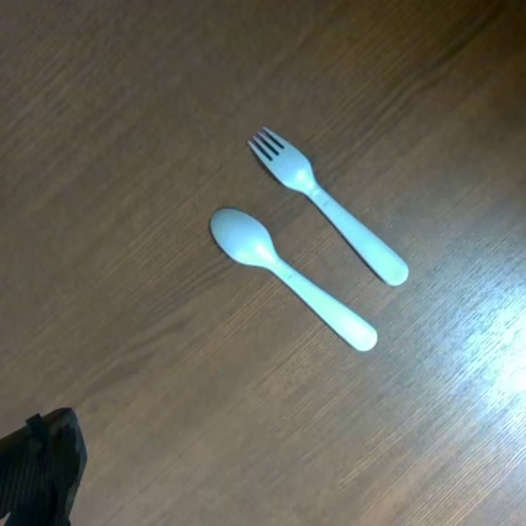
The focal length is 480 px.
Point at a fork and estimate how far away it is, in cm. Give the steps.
Pixel: (278, 154)
Edge pixels: (257, 134), (404, 281)
Size in pixels = sqrt((404 - 257)**2 + (281 - 134)**2) = 208 px
Actual size ~ 16.0 cm
Depth = focal length * actual size / size in pixels = 480 * 16.0 / 208 = 36.9 cm
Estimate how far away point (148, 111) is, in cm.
34.6
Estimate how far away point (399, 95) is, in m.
0.365
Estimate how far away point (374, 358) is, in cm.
38.4
